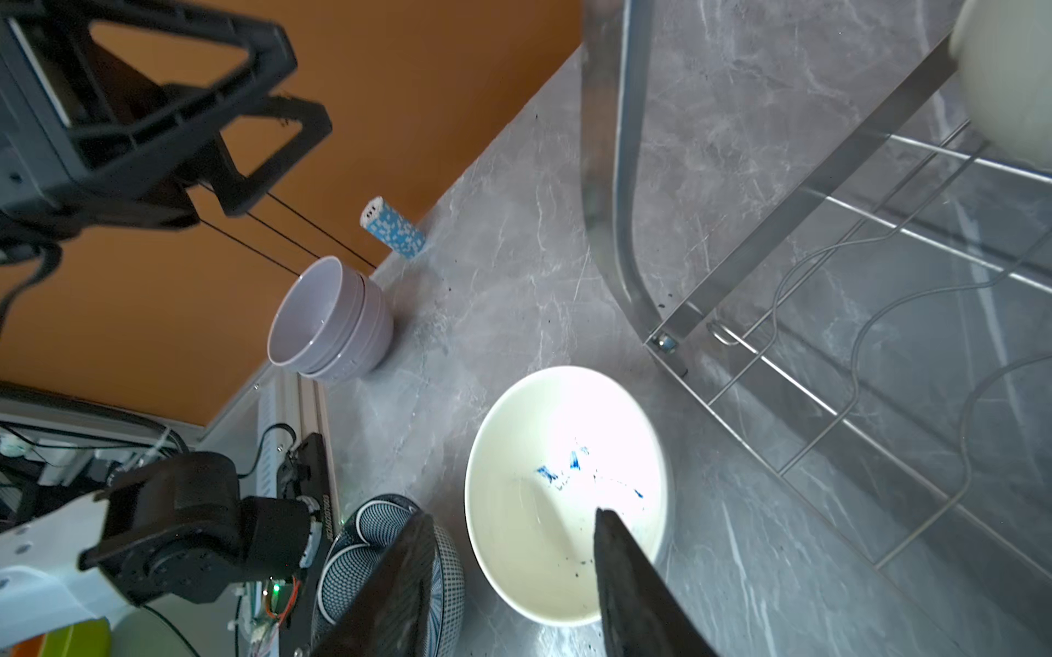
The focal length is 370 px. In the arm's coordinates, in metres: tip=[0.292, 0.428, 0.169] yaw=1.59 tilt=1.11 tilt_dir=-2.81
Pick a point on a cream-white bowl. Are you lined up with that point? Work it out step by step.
Cream-white bowl: at (567, 455)
Where the gripper would land, going straight down: (659, 553)
Gap right in the image ≈ -0.049 m
Gap up in the image ≈ 0.054 m
Image right, in the arm's axes = (cos(yaw), sin(yaw)) = (cos(1.59), sin(1.59)) = (-0.019, 1.000)
Image up, in the arm's axes = (-sin(yaw), cos(yaw)) = (-1.000, -0.019)
Move = gap right × image right + gap up × image up = -0.049 × (-0.019, 1.000) + 0.054 × (-1.000, -0.019) = (-0.053, -0.050) m
Goal = tip + move = (0.292, 0.428) + (-0.053, -0.050) = (0.239, 0.378) m
Length of the move = √((-0.053)² + (-0.050)²) = 0.073 m
Lined up (within 0.02 m)? 0.073 ≥ 0.02, so no
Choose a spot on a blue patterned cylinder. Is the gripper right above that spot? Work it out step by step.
Blue patterned cylinder: at (389, 226)
Where the gripper would land, going straight down: (659, 553)
Gap right in the image ≈ -0.236 m
Gap up in the image ≈ 0.308 m
Image right, in the arm's axes = (cos(yaw), sin(yaw)) = (cos(1.59), sin(1.59)) = (-0.019, 1.000)
Image up, in the arm's axes = (-sin(yaw), cos(yaw)) = (-1.000, -0.019)
Move = gap right × image right + gap up × image up = -0.236 × (-0.019, 1.000) + 0.308 × (-1.000, -0.019) = (-0.304, -0.242) m
Goal = tip + move = (0.292, 0.428) + (-0.304, -0.242) = (-0.012, 0.186) m
Length of the move = √((-0.304)² + (-0.242)²) = 0.389 m
Lined up (within 0.02 m)? 0.389 ≥ 0.02, so no
